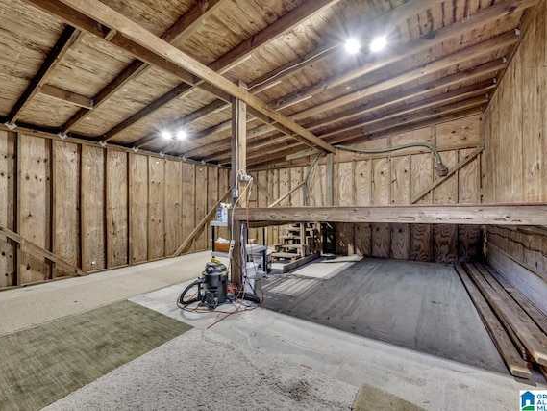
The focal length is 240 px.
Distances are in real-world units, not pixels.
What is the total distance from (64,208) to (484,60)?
6644 mm

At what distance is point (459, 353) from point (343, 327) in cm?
85

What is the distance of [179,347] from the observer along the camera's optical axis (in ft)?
6.19

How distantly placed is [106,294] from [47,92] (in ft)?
8.46

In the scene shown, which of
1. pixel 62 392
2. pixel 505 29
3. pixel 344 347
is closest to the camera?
pixel 62 392

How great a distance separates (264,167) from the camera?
7.10 m

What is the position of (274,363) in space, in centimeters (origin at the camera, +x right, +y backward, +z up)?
(0, -171, -112)

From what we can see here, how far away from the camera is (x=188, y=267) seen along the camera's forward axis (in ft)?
15.2

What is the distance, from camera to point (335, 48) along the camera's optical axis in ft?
8.08

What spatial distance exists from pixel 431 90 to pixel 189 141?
169 inches

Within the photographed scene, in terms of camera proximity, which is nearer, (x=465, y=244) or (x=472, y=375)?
(x=472, y=375)

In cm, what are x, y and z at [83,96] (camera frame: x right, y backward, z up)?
(-246, -303, 140)

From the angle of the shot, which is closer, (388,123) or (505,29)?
(505,29)

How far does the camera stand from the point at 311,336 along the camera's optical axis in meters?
2.09

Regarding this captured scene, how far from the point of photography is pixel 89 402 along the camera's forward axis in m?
1.35

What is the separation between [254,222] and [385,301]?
1.88m

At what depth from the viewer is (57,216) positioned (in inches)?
156

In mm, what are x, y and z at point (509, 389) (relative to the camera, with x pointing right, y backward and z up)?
(1402, -1472, -1091)

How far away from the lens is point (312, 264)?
4.95 meters

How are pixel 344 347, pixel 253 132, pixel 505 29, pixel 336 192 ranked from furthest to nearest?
1. pixel 336 192
2. pixel 253 132
3. pixel 505 29
4. pixel 344 347

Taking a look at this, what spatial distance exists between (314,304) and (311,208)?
3.80ft

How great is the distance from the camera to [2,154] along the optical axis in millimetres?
3482

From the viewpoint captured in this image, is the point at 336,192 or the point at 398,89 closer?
the point at 398,89
